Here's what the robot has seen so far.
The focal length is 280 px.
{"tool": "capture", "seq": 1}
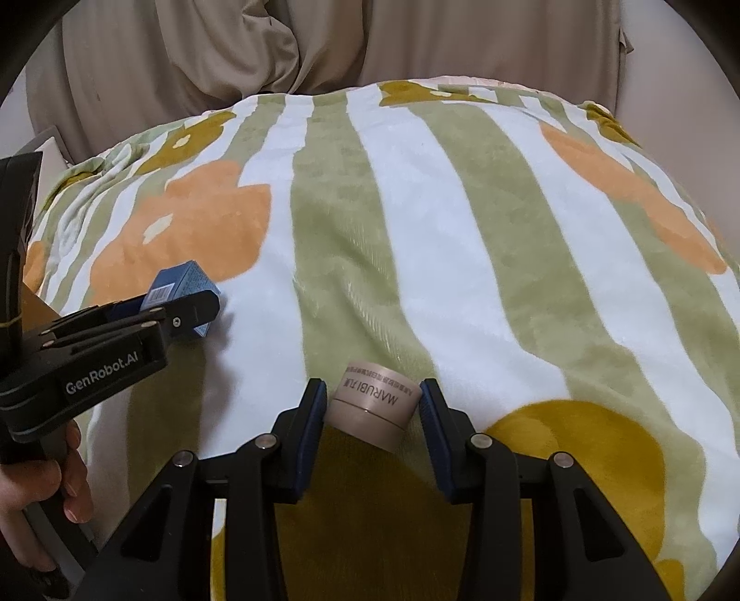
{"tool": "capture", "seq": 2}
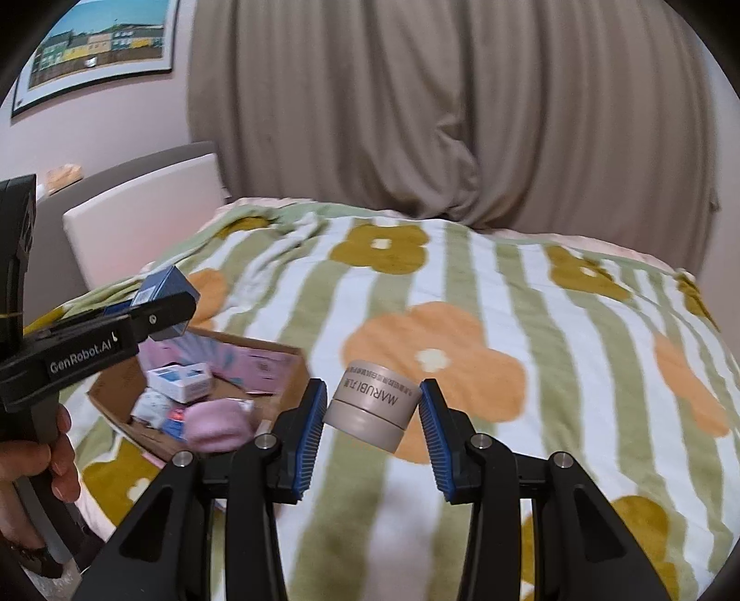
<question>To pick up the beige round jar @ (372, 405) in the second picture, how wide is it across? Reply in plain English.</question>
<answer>About 3.1 centimeters, judging by the image.</answer>
